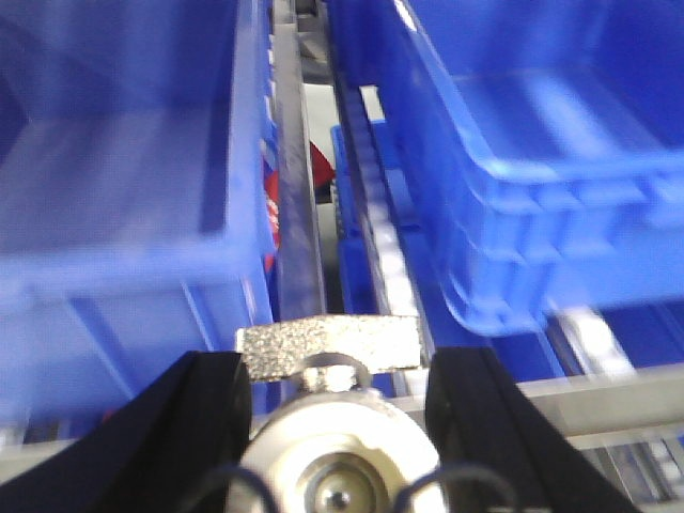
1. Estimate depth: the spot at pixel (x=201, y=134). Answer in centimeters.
It's about 61.2 centimeters away.
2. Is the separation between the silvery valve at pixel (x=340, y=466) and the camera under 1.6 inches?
no
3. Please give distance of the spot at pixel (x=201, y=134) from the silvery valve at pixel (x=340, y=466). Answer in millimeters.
Somewhere around 562 millimeters.
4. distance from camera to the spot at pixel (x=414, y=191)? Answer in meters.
Estimated at 0.526 meters.
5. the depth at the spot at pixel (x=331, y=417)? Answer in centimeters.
Roughly 9.7 centimeters from the viewpoint.
